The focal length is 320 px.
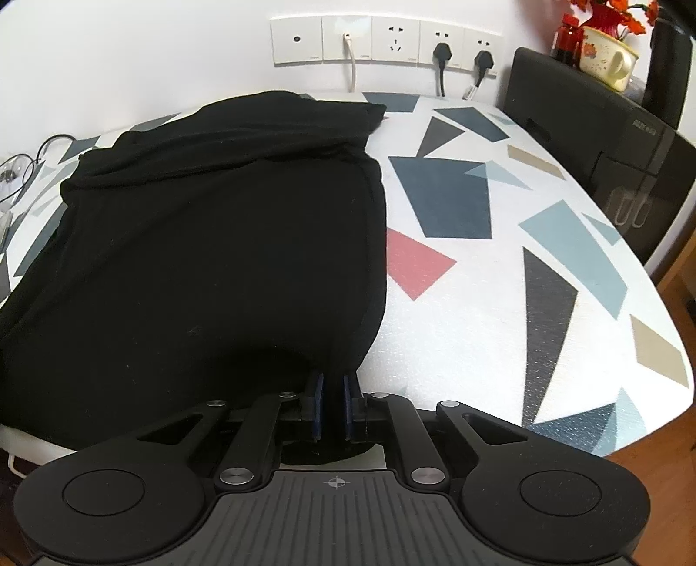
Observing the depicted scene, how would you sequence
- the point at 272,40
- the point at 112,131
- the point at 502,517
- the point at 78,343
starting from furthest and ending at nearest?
the point at 112,131 > the point at 272,40 > the point at 78,343 > the point at 502,517

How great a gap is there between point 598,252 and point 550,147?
0.252 metres

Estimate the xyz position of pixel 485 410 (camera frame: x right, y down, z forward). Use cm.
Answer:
(8.9, 6.0, 16.7)

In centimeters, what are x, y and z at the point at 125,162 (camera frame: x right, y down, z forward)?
(-25.1, -17.6, 31.8)

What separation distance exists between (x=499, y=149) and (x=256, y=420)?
0.451 metres

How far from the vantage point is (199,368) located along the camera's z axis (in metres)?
0.162

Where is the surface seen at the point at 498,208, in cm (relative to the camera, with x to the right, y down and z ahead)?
(16.6, -9.6, 28.3)

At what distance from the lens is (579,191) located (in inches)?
12.47

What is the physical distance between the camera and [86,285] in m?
0.190

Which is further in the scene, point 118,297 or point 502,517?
point 118,297

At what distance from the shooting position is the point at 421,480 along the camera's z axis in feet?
0.179

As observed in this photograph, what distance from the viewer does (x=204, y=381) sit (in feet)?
0.519

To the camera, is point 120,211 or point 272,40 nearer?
point 120,211

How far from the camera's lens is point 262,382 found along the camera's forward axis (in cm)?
16.0

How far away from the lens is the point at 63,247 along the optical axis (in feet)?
0.711

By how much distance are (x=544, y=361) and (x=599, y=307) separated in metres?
0.095

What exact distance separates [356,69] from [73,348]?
59.5 centimetres

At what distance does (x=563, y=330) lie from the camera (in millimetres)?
196

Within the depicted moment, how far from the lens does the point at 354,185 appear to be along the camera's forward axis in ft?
0.957

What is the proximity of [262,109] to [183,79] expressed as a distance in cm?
23.8

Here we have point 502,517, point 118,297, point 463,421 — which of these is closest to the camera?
point 502,517

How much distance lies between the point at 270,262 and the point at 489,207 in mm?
219

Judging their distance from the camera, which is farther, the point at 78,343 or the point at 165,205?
the point at 165,205
